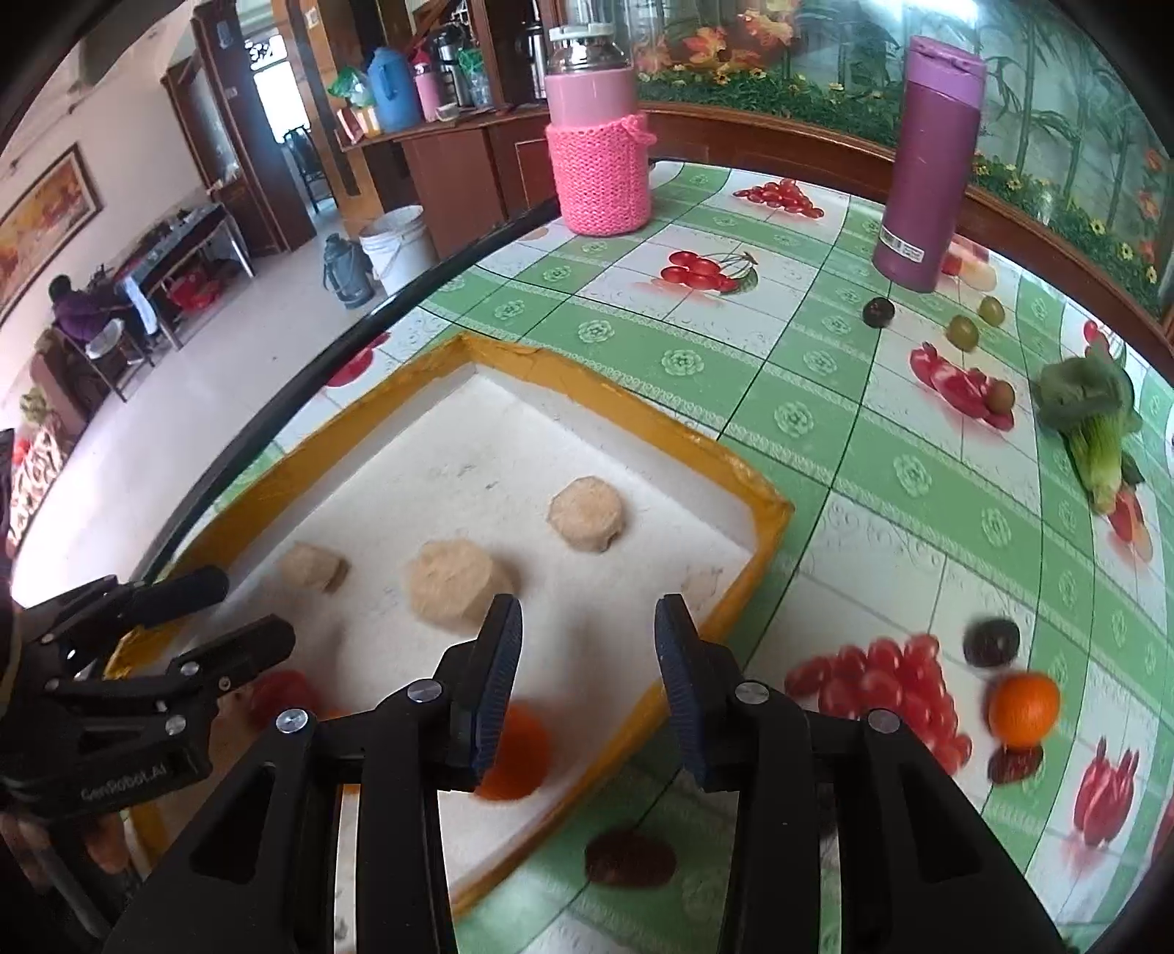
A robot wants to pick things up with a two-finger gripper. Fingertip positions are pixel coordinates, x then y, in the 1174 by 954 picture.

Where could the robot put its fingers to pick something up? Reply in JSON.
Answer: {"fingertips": [[858, 302], [896, 335]]}

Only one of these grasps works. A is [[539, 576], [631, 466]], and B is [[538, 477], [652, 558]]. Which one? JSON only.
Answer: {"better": "B", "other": "blocked"}

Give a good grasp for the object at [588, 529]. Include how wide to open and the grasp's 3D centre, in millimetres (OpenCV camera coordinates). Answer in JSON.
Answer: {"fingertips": [[526, 473], [661, 570]], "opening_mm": 74, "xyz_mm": [2, 12, 183]}

